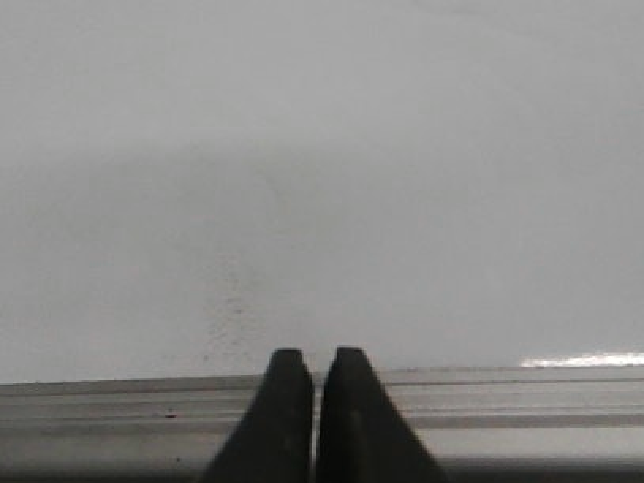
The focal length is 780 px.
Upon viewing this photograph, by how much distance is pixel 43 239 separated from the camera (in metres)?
0.175

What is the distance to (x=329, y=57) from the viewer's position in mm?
170

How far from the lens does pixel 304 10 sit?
0.171 meters

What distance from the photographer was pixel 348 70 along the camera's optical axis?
0.169 metres

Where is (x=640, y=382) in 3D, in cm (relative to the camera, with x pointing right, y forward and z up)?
(6.4, 16.0, -2.8)

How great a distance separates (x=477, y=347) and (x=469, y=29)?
0.068 meters

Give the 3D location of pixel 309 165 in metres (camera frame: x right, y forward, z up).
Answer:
(-0.003, 0.169, 0.017)

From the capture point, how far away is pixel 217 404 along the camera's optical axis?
16.9 centimetres

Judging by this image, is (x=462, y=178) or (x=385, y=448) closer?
(x=385, y=448)

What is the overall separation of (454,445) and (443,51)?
0.082 metres

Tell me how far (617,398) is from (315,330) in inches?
2.43

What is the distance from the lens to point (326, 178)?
168 mm

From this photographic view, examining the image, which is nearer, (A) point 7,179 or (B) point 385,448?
(B) point 385,448

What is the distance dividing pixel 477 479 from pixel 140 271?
8.2cm

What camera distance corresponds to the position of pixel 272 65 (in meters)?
0.171

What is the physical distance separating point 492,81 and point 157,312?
0.289ft

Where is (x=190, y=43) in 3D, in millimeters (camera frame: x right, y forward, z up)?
(-30, 174, 45)

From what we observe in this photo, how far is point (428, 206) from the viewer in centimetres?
16.5

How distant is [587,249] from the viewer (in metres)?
0.161

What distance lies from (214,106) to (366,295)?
5.4cm

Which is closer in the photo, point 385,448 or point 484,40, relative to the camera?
point 385,448
